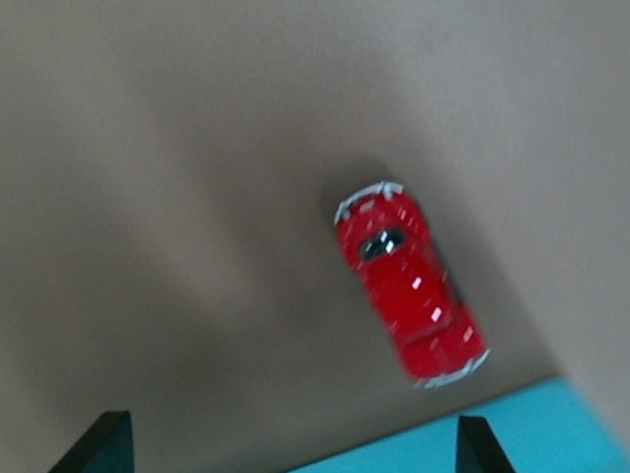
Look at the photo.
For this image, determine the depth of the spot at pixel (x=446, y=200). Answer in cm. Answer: 29.4 centimeters.
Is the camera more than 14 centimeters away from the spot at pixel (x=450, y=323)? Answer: Yes.
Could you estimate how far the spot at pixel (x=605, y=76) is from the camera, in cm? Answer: 26.8 centimeters.
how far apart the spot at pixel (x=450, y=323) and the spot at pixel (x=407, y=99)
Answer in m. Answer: 0.116 meters.
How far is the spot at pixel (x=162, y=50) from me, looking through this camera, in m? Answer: 0.288 meters.
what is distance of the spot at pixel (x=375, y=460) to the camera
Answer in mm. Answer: 314 millimeters.
